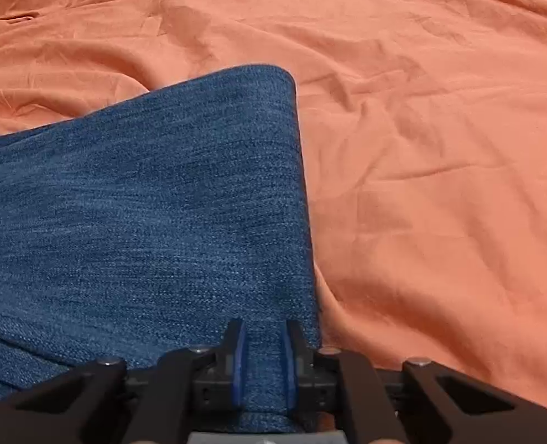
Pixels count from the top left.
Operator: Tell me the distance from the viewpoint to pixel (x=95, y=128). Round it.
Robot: 25 cm
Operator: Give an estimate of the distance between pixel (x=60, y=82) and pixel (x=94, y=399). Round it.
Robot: 36 cm
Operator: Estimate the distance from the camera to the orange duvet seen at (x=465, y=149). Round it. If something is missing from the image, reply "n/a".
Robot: 21 cm
